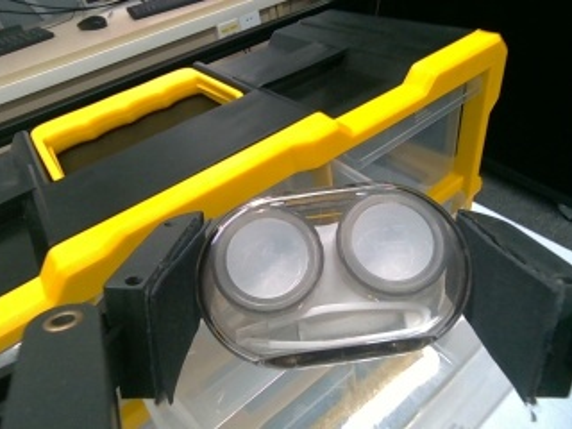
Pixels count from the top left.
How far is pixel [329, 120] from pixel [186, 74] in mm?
129
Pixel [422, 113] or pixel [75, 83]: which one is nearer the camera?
pixel [422, 113]
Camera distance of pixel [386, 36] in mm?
249
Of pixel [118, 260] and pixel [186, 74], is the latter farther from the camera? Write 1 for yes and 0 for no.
1
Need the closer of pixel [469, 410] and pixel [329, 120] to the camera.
pixel [329, 120]
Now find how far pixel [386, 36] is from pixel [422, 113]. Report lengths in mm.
72
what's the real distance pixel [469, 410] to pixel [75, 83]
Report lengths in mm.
1148
